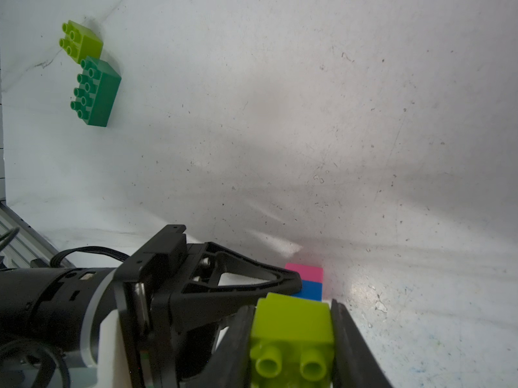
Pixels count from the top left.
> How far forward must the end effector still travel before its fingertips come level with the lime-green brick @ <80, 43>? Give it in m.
0.220
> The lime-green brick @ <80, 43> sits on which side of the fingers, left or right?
left
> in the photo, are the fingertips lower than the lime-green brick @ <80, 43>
yes
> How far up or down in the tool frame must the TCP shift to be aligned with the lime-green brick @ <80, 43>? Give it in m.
0.120 up
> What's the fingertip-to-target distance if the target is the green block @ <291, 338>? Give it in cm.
2.4
